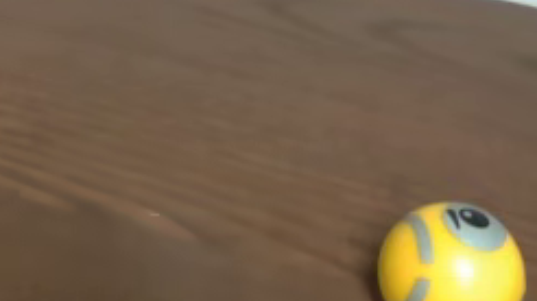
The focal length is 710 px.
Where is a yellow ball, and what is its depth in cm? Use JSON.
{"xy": [450, 271], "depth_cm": 27.2}
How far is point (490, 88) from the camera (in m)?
0.483
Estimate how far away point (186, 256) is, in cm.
32.3
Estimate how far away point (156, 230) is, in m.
0.334
